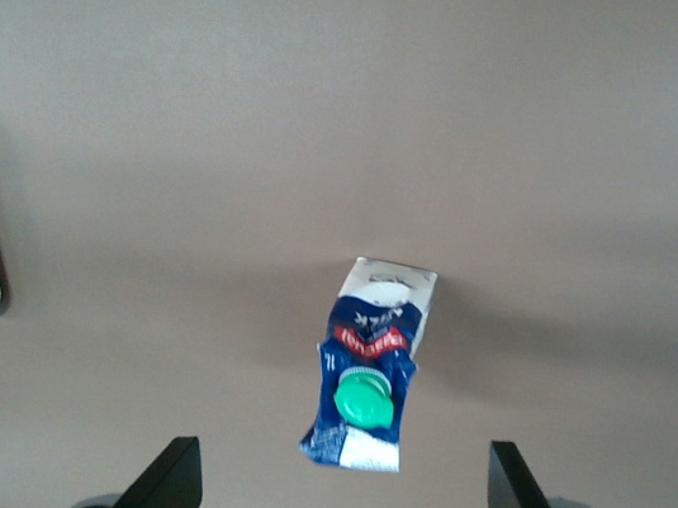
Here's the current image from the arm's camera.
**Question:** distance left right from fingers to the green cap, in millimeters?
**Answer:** 1 millimeter to the right

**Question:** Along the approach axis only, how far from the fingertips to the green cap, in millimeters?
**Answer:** ~110 millimeters

